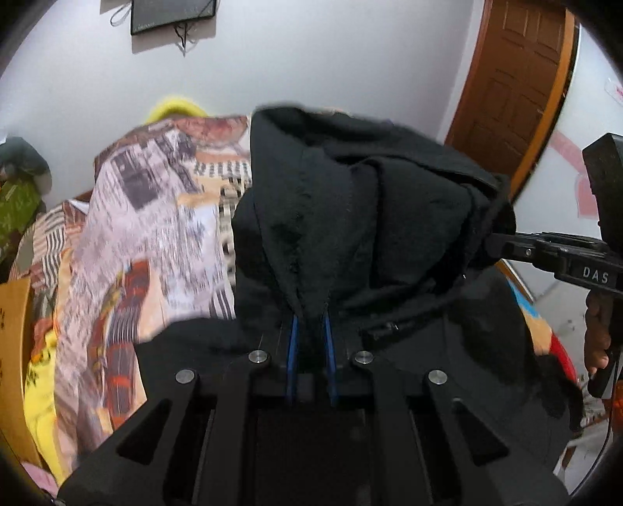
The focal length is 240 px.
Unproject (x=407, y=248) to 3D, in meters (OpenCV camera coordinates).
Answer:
(0.058, -0.001, 0.140)

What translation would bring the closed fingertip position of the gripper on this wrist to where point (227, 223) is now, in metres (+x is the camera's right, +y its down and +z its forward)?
(-0.120, -0.073, 0.193)

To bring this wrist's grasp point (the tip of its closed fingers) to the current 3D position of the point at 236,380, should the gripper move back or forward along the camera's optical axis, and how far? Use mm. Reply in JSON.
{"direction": "back", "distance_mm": 68}

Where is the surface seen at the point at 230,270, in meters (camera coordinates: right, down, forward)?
(-0.102, 0.025, 0.288)

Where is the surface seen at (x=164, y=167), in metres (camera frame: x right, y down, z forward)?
(-0.286, -0.161, 0.382)

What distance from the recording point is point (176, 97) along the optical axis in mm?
863

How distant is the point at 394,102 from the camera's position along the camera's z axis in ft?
4.60

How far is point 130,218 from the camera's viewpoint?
1.047 feet

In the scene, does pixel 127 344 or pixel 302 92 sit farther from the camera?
pixel 302 92

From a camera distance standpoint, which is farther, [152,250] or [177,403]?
[152,250]

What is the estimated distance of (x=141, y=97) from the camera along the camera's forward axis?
757 mm

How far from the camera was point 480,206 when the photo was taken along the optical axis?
0.14 m

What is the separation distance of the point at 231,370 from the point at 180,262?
31.5 centimetres

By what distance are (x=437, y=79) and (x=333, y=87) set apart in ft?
3.08

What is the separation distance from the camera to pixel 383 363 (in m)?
0.07

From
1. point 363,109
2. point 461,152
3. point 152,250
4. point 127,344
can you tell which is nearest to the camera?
point 127,344

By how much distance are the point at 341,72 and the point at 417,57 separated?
2.082 ft

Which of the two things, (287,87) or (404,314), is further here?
(287,87)

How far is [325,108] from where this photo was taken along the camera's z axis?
127.5 centimetres

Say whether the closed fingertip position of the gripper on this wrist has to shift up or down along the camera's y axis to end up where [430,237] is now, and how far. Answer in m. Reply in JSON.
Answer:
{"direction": "up", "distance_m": 0.043}

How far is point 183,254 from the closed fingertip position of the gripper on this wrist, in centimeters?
27.6

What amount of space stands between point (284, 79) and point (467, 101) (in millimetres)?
1504

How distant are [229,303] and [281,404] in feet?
0.75

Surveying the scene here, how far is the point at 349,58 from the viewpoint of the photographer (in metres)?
1.05

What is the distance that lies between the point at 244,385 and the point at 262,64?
4.356 ft

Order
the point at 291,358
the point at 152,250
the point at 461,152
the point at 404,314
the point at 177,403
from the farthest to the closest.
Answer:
the point at 461,152
the point at 152,250
the point at 404,314
the point at 291,358
the point at 177,403

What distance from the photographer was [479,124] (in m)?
1.38
